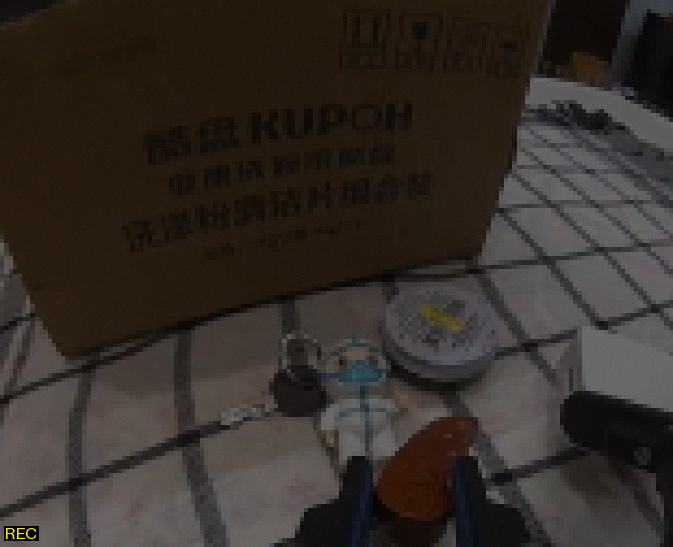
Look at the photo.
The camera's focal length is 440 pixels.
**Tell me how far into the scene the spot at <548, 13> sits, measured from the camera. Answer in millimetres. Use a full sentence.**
From where the picture was taken, the spot at <548, 13> is about 2234mm away.

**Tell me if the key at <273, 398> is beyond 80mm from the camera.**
Yes.

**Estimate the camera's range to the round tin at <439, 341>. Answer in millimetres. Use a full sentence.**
The depth of the round tin at <439, 341> is 170mm.

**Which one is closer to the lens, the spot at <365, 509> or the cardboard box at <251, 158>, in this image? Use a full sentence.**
Looking at the spot at <365, 509> and the cardboard box at <251, 158>, what sits nearer the lens is the spot at <365, 509>.

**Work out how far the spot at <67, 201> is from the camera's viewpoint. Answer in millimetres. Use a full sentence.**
The spot at <67, 201> appears at a camera distance of 142mm.

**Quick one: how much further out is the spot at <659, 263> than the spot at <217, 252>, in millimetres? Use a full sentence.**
Depth-wise, the spot at <659, 263> exceeds the spot at <217, 252> by 77mm.

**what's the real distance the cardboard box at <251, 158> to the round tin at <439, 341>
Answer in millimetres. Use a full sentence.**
As the crow flies, the cardboard box at <251, 158> to the round tin at <439, 341> is 102mm.

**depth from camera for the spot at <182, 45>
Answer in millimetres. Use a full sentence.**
The range from the camera to the spot at <182, 45> is 127mm.

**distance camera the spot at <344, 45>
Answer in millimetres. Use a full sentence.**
The spot at <344, 45> lies at roughly 145mm from the camera.

